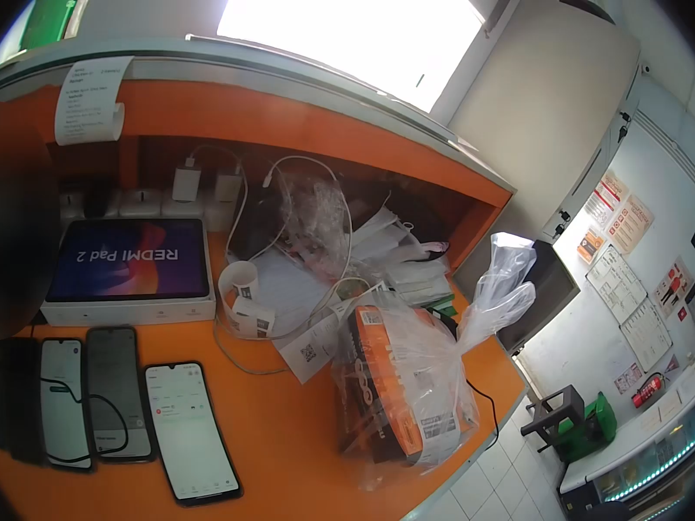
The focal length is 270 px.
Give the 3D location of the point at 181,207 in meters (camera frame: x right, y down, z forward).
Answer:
(-0.292, -0.096, 0.398)

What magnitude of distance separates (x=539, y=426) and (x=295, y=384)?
2333 mm

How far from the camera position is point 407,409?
0.714 feet

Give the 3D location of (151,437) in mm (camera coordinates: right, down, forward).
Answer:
(-207, 186, 175)

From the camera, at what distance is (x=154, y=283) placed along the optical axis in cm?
27.5

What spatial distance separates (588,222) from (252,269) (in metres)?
2.650

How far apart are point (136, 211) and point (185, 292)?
20.8cm

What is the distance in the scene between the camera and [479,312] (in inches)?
8.10

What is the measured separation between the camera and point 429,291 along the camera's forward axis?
1.910 ft

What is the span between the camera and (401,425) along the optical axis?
0.205 meters

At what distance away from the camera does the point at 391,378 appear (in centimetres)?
24.3

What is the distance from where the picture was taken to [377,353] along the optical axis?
0.260 metres

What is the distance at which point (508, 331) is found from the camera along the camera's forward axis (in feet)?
2.384

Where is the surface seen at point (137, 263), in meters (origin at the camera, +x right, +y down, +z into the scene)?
(-0.290, 0.002, 0.285)

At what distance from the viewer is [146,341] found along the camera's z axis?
25.0 centimetres
